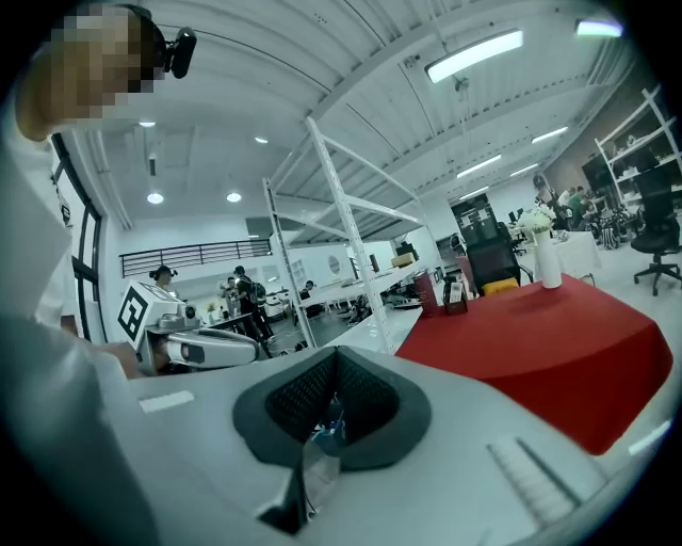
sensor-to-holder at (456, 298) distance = 66 centimetres
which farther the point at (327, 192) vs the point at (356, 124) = the point at (356, 124)
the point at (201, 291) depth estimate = 433 centimetres
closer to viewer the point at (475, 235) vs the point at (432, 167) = the point at (432, 167)
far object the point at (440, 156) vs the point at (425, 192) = the point at (425, 192)
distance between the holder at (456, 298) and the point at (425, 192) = 469 centimetres
